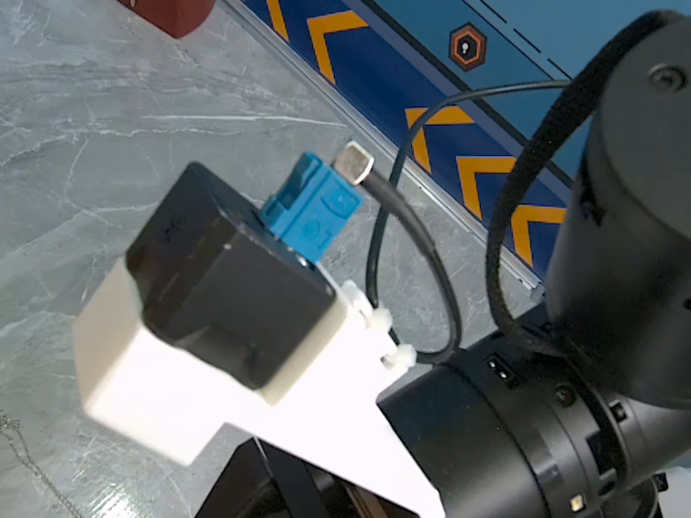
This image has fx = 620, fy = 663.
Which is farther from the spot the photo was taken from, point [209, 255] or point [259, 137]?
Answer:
The farther one is point [259, 137].
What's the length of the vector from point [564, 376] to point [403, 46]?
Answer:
My estimate is 61.9 cm.
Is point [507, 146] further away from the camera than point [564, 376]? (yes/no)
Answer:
Yes.
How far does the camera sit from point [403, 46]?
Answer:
Looks like 74.1 cm.
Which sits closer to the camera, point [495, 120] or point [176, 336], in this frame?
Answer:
That would be point [176, 336].
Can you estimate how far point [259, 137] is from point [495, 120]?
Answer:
About 26.1 cm apart.
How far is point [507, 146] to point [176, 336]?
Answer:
Looks like 66.5 cm.
